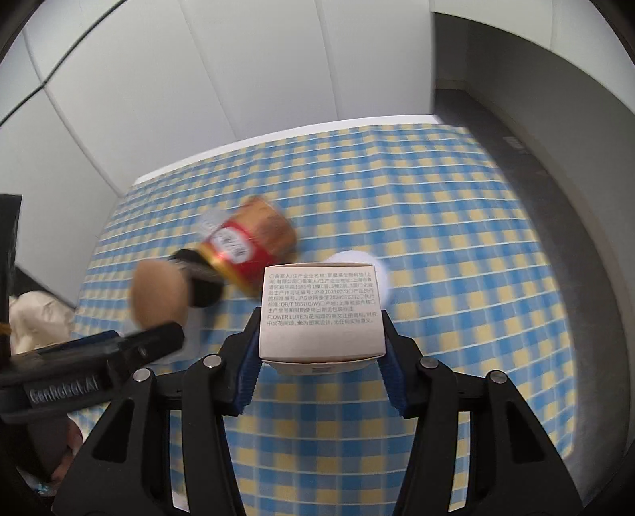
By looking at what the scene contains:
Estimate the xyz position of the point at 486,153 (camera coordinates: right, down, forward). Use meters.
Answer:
(0.212, -0.131, 0.239)

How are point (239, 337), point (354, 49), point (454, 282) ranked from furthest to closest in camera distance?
point (354, 49)
point (454, 282)
point (239, 337)

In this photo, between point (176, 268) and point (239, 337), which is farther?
point (176, 268)

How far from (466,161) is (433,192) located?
7.7 centimetres

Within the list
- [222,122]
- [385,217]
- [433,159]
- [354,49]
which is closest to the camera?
[385,217]

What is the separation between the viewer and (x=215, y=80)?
0.75 m

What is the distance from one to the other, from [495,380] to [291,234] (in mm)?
162

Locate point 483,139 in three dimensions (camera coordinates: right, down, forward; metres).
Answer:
(0.841, -0.602, 0.953)

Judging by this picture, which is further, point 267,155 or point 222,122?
point 222,122

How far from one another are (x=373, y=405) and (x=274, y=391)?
6.9 centimetres

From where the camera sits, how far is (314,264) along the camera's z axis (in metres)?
0.11

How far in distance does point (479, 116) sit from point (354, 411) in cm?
161.9

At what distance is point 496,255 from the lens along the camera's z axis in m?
0.17

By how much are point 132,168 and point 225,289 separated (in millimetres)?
1343

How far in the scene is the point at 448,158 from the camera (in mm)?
240

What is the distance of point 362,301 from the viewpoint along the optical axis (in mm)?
100

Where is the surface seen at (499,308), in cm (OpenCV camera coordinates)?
(14.0, 3.8, 15.2)

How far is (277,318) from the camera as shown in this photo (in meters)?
0.10

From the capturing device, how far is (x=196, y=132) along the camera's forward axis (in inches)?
37.11

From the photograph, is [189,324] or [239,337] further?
[189,324]

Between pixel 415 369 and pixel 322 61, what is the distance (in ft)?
3.41

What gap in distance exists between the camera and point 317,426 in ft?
0.45

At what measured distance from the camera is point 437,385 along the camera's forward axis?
0.06m
